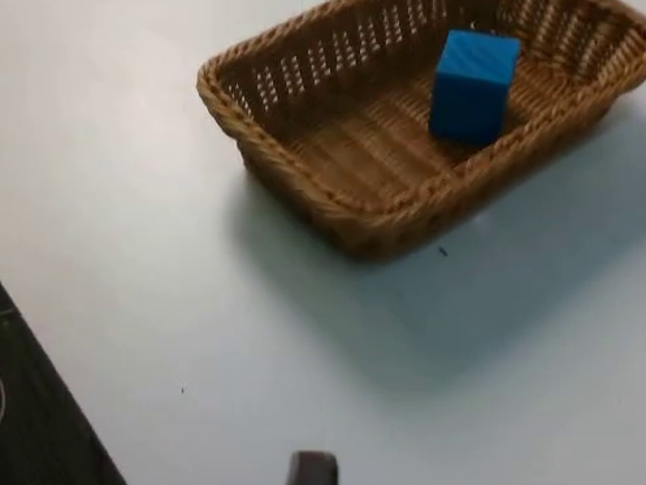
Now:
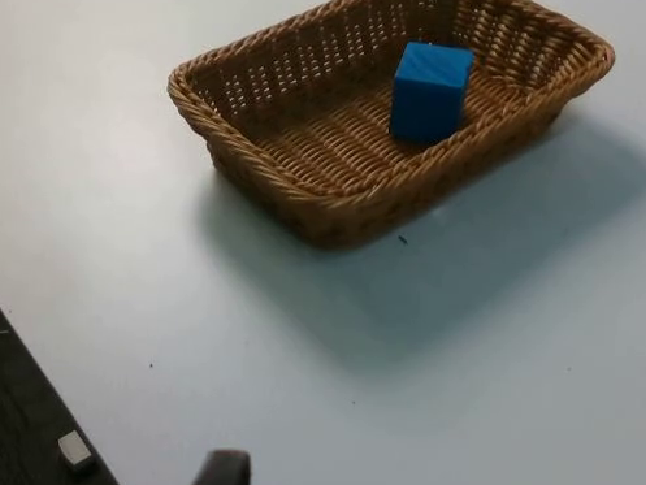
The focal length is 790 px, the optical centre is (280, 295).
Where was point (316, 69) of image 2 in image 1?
[351, 57]
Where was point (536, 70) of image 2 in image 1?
[585, 59]
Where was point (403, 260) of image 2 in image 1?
[444, 272]
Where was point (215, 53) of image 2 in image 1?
[246, 45]
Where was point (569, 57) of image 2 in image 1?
[623, 46]
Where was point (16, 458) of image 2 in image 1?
[46, 435]
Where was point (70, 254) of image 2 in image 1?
[96, 265]
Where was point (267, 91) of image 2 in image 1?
[299, 83]
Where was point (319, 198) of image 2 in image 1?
[357, 216]
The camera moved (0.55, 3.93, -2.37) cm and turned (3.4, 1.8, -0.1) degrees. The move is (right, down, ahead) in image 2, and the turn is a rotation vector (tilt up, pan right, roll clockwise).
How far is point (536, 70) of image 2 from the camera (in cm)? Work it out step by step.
Match in image 1: (585, 59)
Lens distortion: small
With the camera's turn undone = (585, 59) rotated by (-3.4, -1.8, 0.1) degrees = (553, 112)
Shift in y = 112 - 70 = 42 px
Pixels from centre = 112 - 295 = -183 px
Depth = (focal length · move down - pixels from centre · move ahead) / shift = (790 · 3.93 - (-183) · (-2.37)) / 42 = (3104.7 - 433.71) / 42 = 2670.99 / 42 = 63.6 cm
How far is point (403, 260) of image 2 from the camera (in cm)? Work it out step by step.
Match in image 1: (444, 272)
Lens distortion: small
With the camera's turn undone = (444, 272) rotated by (-3.4, -1.8, 0.1) degrees = (418, 319)
Shift in y = 319 - 260 = 59 px
Pixels from centre = 319 - 295 = 24 px
Depth = (focal length · move down - pixels from centre · move ahead) / shift = (790 · 3.93 - 24 · (-2.37)) / 59 = (3104.7 - (-56.88)) / 59 = 3161.58 / 59 = 53.6 cm
